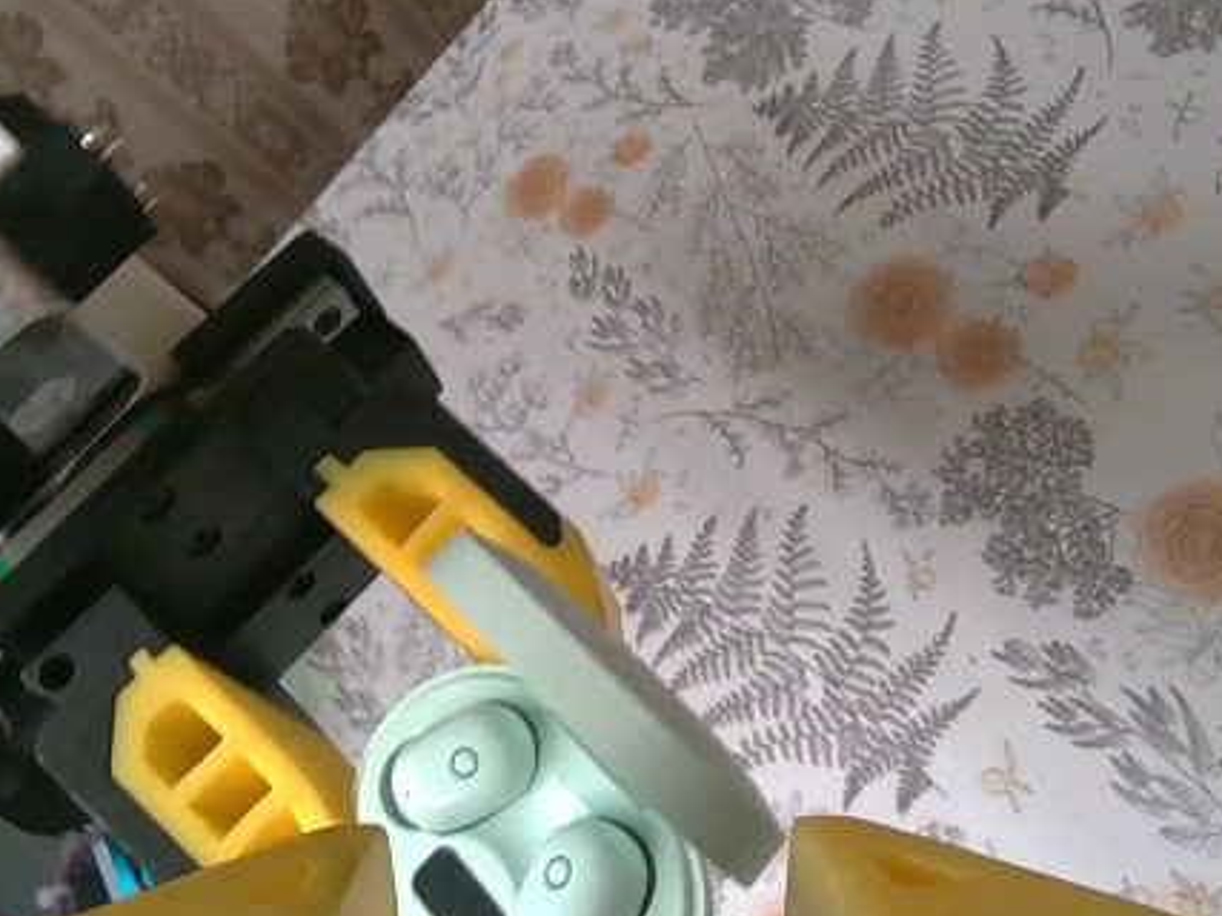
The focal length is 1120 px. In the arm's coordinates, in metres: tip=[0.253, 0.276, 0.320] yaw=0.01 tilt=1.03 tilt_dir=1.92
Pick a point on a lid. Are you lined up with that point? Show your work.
Lid: pixel (573, 662)
Going straight down, the gripper lands at: (755, 913)
Gap right in the image: about -0.012 m
Gap up in the image: about 0.025 m
Image right, in the arm's axes = (cos(yaw), sin(yaw)) = (cos(0.01), sin(0.01)) = (1.000, 0.010)
Image up, in the arm's axes = (-sin(yaw), cos(yaw)) = (-0.010, 1.000)
Move = gap right * image right + gap up * image up = -0.012 * (1.000, 0.010) + 0.025 * (-0.010, 1.000) = (-0.012, 0.025) m
New position = tip + move = (0.253, 0.276) + (-0.012, 0.025) = (0.241, 0.301) m
Distance to move = sqrt((-0.012)^2 + 0.025^2) = 0.028 m
Lined up (within 0.02 m)? 0.028 >= 0.02, so no
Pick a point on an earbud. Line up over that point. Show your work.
Earbud: pixel (465, 768)
Going straight down, the gripper lands at: (755, 913)
Gap right in the image: about -0.044 m
Gap up in the image: about 0.022 m
Image right, in the arm's axes = (cos(yaw), sin(yaw)) = (cos(0.01), sin(0.01)) = (1.000, 0.010)
Image up, in the arm's axes = (-sin(yaw), cos(yaw)) = (-0.010, 1.000)
Move = gap right * image right + gap up * image up = -0.044 * (1.000, 0.010) + 0.022 * (-0.010, 1.000) = (-0.044, 0.022) m
New position = tip + move = (0.253, 0.276) + (-0.044, 0.022) = (0.209, 0.298) m
Distance to move = sqrt((-0.044)^2 + 0.022^2) = 0.049 m
Lined up before the move (within 0.02 m)? 0.049 >= 0.02, so no
